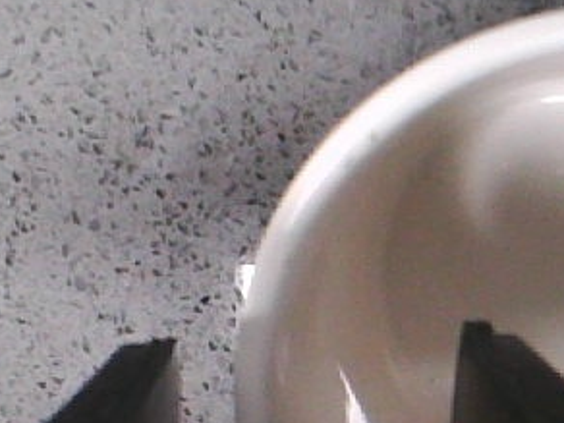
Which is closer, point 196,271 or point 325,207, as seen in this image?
point 325,207

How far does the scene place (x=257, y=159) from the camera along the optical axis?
0.20m

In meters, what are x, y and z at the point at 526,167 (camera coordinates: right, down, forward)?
(0.049, -0.009, 0.190)

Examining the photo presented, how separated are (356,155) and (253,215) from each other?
92 mm

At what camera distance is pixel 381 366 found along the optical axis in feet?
0.63

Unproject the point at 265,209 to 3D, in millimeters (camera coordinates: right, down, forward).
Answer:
(-4, 0, 206)

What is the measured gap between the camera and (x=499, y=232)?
193 millimetres

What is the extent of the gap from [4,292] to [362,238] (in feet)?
0.28

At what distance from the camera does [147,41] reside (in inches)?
8.16

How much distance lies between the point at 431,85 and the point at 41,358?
139 mm

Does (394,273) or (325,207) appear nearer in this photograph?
(325,207)

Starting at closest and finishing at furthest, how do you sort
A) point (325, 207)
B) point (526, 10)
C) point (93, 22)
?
point (325, 207) → point (526, 10) → point (93, 22)

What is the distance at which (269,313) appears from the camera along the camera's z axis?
0.402ft

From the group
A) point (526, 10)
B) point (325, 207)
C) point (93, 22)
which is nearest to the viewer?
point (325, 207)

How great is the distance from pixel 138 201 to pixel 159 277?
0.057 feet

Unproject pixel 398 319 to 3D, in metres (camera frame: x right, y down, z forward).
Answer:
(0.024, 0.023, 0.198)

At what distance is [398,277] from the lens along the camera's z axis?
7.78 inches

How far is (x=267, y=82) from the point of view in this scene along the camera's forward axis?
0.20m

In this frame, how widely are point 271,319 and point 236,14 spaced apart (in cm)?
9.8

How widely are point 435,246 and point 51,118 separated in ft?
0.30

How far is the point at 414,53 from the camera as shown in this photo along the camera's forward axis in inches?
7.68

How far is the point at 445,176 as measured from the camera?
19.3 centimetres

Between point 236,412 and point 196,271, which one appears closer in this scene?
point 236,412
